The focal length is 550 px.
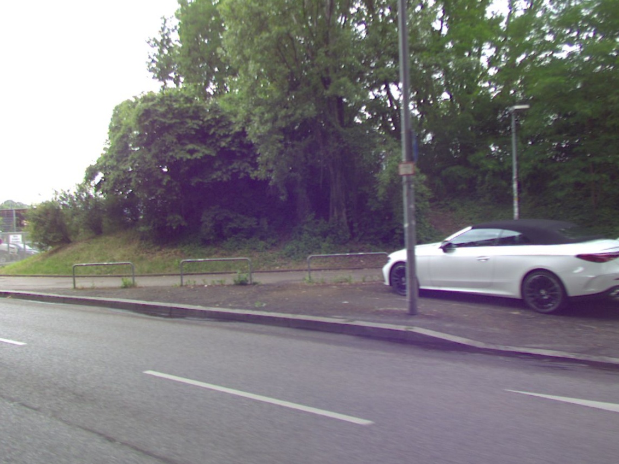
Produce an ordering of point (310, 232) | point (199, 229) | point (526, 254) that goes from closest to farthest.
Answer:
point (526, 254) → point (310, 232) → point (199, 229)

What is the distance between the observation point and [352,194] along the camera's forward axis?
744 inches

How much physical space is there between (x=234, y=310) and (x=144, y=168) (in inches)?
385

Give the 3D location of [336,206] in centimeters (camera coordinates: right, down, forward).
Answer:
(91, -85, 1891)

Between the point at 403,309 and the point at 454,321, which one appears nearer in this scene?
the point at 454,321

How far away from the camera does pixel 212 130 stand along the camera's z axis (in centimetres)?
1886

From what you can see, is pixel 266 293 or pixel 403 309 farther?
pixel 266 293

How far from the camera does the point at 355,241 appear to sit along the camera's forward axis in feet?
61.5

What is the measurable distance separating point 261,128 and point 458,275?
8.34 m

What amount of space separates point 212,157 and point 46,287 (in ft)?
22.4

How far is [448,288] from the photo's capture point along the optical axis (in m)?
10.3

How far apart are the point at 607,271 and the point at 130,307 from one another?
9156mm

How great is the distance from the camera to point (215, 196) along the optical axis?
66.1 feet

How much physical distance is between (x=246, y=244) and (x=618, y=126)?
14185 millimetres

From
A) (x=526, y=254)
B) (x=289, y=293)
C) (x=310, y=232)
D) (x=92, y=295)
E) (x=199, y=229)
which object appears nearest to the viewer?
(x=526, y=254)

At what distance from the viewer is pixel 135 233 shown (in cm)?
2145

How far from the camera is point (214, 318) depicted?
10494 millimetres

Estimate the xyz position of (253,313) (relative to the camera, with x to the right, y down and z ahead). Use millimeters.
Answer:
(-1028, 1455, 9972)

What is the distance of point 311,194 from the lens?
19.5m

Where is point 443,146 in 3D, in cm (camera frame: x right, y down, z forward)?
(523, -329, 2195)

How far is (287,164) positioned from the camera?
17966mm

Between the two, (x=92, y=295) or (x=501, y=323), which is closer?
(x=501, y=323)

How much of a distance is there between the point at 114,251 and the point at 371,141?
10359mm
